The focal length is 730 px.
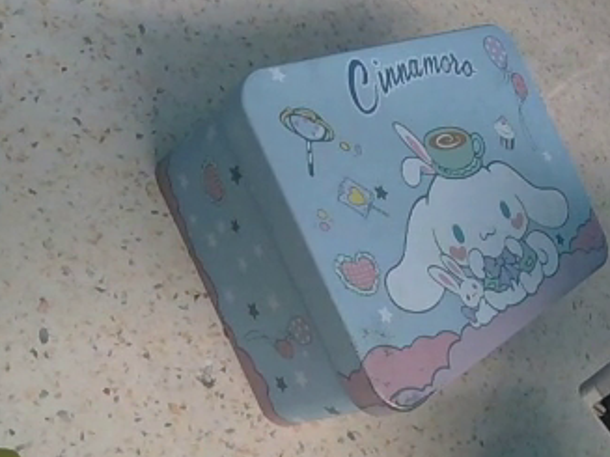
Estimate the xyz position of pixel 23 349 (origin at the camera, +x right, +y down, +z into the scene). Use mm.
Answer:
(-96, 41, 254)

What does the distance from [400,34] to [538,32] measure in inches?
5.91

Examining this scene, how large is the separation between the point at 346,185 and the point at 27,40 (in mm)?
141

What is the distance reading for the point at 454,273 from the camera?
27.7 cm

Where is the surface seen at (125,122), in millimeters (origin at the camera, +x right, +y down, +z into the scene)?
(-73, -44, 305)

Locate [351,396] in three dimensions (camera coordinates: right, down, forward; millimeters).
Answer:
(16, 57, 249)

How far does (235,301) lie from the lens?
11.24 inches

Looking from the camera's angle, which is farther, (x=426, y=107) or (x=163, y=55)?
(x=163, y=55)

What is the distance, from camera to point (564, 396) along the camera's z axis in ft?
1.338

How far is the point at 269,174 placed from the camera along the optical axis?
244 mm

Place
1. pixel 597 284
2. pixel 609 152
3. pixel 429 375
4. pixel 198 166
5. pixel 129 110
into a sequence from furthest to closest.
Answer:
pixel 609 152 > pixel 597 284 > pixel 129 110 > pixel 198 166 > pixel 429 375

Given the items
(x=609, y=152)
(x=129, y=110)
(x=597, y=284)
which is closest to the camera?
(x=129, y=110)

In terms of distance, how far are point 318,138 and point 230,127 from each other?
0.031 meters

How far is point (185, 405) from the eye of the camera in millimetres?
280

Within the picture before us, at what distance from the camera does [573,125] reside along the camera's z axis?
1.663 ft

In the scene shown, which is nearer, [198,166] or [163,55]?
[198,166]

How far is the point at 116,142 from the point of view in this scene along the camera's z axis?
30.0 cm

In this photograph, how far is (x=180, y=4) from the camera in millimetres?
340

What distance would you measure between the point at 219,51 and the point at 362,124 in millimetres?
105

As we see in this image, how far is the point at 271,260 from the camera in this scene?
0.259 m

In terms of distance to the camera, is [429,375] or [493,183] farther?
[493,183]

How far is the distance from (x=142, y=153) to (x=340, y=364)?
0.125 metres

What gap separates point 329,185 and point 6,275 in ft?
0.383
